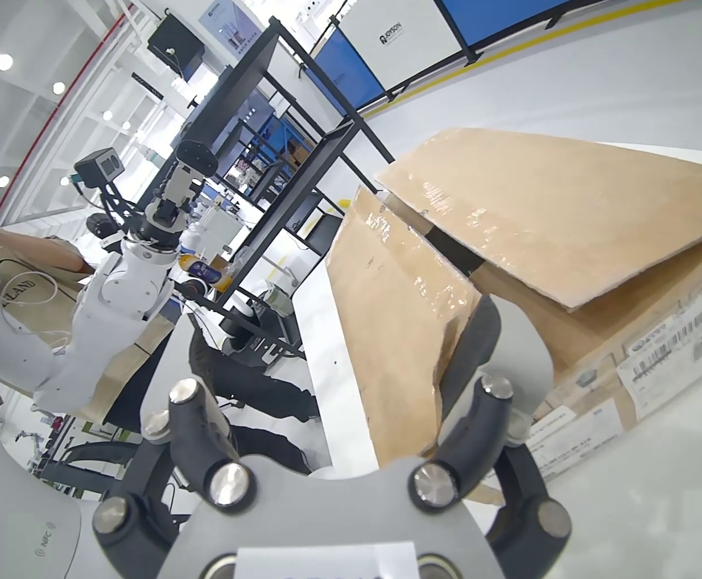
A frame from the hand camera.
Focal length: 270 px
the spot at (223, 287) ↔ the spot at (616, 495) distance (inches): 37.8
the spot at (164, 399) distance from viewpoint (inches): 3.2
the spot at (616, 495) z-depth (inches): 7.5
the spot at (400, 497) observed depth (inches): 2.2
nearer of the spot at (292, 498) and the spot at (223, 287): spot at (292, 498)
